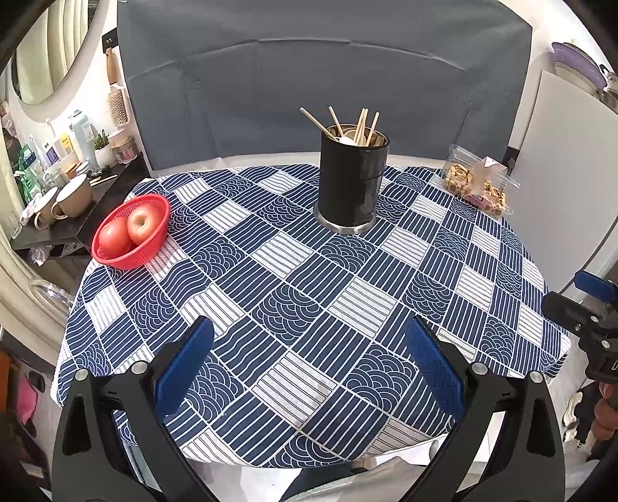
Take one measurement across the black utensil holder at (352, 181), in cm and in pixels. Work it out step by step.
True size ~ 9.6 cm
Edge pixels: (319, 178), (380, 184)
Apparent size = sqrt((380 - 319)**2 + (184 - 178)**2) = 61 px
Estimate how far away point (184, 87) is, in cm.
42.4
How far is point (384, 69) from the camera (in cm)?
42.4
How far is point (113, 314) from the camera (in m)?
0.28
